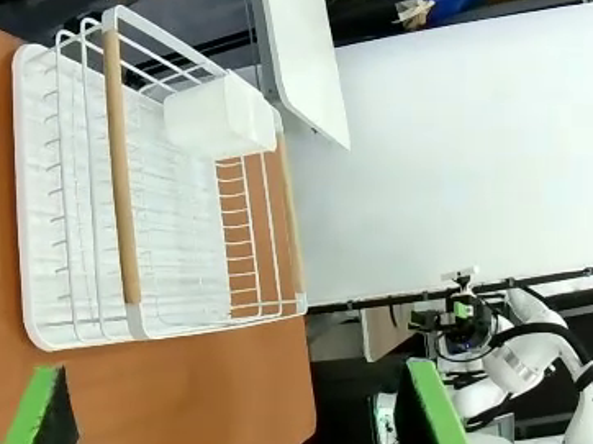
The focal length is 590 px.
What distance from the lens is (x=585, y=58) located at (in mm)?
1657

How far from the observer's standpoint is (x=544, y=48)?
1.69 meters

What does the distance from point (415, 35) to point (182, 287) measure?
1.34 m

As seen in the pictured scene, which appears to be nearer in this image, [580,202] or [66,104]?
[66,104]

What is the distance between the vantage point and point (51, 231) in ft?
1.81

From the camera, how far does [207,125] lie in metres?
0.75

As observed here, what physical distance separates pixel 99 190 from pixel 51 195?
0.08m

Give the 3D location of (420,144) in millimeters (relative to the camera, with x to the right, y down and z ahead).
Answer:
(379, -232, 1779)

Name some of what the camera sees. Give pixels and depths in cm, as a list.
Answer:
- wooden handle rail [118, 163]: 46.9 cm

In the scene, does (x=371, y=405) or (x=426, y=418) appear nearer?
(x=426, y=418)

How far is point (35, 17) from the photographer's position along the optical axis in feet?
5.03

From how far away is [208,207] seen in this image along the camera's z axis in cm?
89.1

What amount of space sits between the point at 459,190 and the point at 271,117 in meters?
1.09

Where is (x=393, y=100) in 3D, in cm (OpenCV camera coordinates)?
(30.6, -37.2, 180.3)

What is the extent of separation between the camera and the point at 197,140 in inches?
31.18

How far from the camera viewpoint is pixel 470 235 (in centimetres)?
174.0

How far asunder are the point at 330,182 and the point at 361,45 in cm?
45.4
